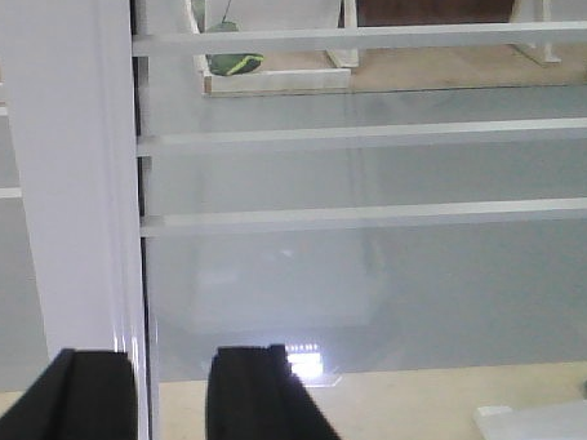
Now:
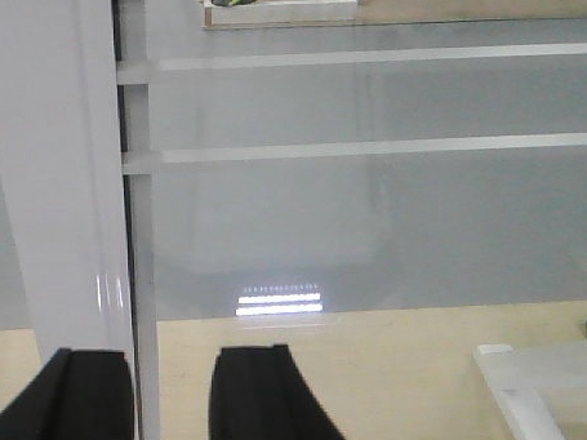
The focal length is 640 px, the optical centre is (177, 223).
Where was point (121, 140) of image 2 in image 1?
[140, 205]
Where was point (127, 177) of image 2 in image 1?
[144, 239]
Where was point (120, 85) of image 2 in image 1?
[139, 157]
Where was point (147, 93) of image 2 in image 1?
[163, 163]
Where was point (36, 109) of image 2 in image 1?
[62, 178]
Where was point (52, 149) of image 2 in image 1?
[75, 214]
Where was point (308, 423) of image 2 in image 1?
on the gripper
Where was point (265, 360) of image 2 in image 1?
on the gripper
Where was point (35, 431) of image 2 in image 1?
on the gripper
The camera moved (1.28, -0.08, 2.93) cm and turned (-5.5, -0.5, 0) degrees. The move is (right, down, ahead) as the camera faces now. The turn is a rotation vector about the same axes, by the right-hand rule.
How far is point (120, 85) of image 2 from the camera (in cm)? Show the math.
Match in image 1: (139, 157)
Lens distortion: small
Corrected for the turn = (139, 157) rotated by (5.5, 0.5, 0) degrees = (144, 94)
Disparity in x = 144 - 120 = 24 px
Pixels from centre = 144 - 177 = -33 px
Depth = (focal length * move right - pixels from centre * move ahead) / disparity = (640 * 1.28 - (-33) * 2.93) / 24 = (819.2 - (-96.69)) / 24 = 915.89 / 24 = 38.2 cm
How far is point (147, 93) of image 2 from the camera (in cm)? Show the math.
Match in image 1: (163, 163)
Lens distortion: small
Corrected for the turn = (163, 163) rotated by (5.5, 0.5, 0) degrees = (168, 100)
Disparity in x = 168 - 147 = 21 px
Pixels from centre = 168 - 177 = -9 px
Depth = (focal length * move right - pixels from centre * move ahead) / disparity = (640 * 1.28 - (-9) * 2.93) / 21 = (819.2 - (-26.37)) / 21 = 845.57 / 21 = 40.3 cm
